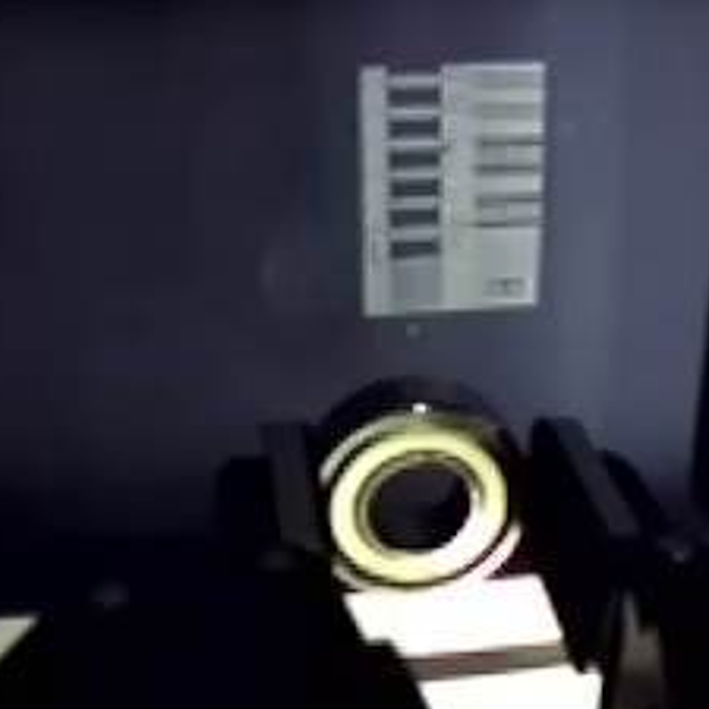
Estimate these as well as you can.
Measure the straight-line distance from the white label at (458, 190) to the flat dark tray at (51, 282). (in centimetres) It comes to 8.1 centimetres.
